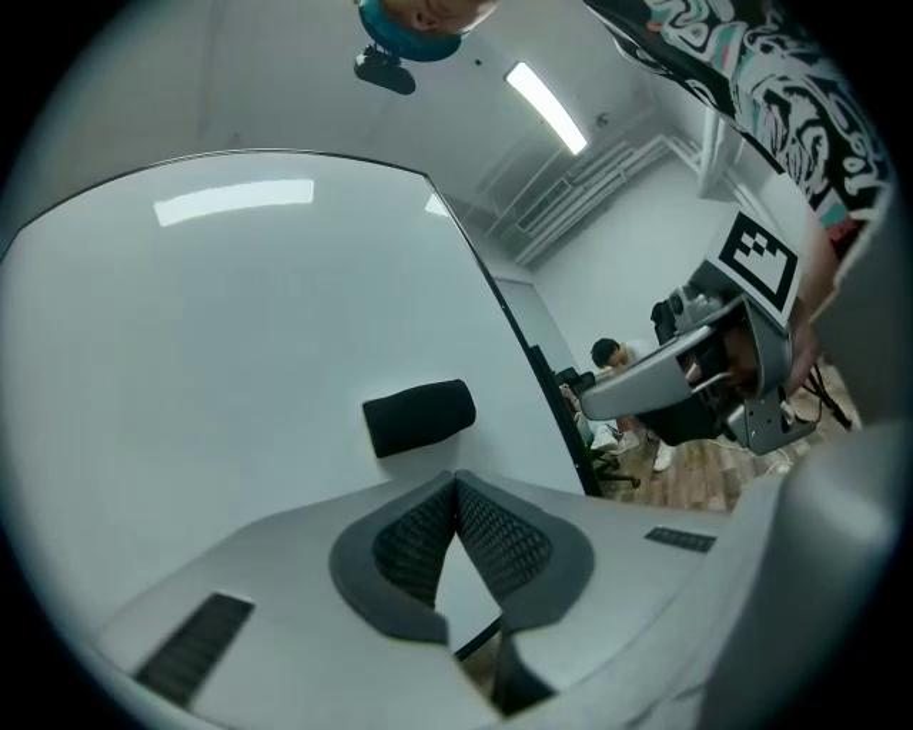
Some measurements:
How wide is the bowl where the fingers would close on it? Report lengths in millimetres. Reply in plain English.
The camera can't see the bowl from here.
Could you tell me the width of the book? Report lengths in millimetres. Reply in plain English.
This image doesn't seem to have a book in it.
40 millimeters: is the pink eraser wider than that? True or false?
This photo doesn't show any pink eraser.
